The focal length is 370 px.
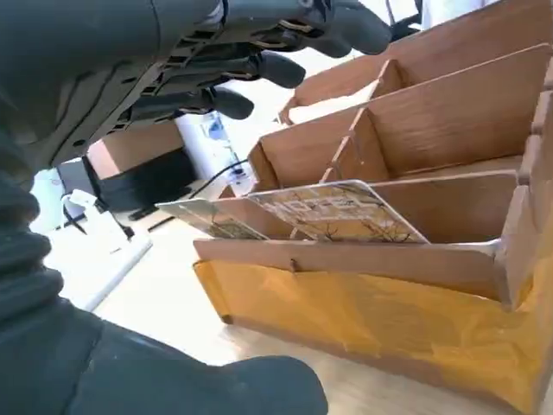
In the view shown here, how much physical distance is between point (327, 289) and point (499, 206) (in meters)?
0.082

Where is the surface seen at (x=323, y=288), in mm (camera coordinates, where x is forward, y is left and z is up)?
(174, -23, -38)

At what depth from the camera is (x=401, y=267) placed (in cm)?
13.5

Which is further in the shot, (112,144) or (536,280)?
(112,144)

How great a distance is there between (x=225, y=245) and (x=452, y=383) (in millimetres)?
134

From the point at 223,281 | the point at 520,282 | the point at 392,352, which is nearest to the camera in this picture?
the point at 520,282

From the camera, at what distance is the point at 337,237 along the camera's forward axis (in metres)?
0.151

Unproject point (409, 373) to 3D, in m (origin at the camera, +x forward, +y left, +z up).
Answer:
(0.166, -0.061, -0.077)

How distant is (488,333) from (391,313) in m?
0.038

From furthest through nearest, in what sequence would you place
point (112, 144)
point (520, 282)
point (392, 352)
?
point (112, 144) → point (392, 352) → point (520, 282)

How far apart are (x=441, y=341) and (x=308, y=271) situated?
0.066m

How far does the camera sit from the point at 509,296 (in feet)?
0.356

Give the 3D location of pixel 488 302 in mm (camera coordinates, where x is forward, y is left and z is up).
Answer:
(116, -70, -31)

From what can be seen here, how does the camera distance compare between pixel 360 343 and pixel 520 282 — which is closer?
pixel 520 282

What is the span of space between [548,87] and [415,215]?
7.2 cm

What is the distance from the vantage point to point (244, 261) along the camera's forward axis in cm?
21.3

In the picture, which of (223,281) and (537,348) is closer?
(537,348)

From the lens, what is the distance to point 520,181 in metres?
0.117

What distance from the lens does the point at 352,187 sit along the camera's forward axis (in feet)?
0.352

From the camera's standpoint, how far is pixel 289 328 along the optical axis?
8.61 inches

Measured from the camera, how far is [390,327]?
15.6cm

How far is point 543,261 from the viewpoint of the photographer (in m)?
0.125

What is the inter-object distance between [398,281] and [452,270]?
0.023 m
